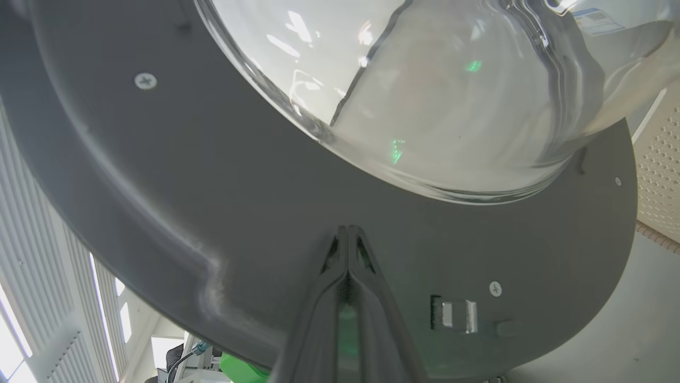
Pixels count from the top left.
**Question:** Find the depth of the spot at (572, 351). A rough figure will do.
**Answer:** 17 in.

